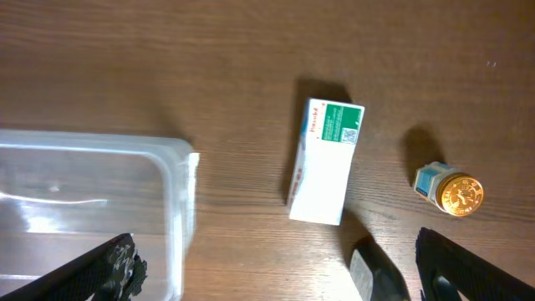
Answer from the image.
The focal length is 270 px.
fingertip approach offset of the box at pixel (331,117)	169 millimeters
the container at pixel (446,186) distance along gripper axis	138 millimeters
left or right from the jaws to the container at pixel (446,186)	right
the box at pixel (331,117) horizontal side vs hand	right
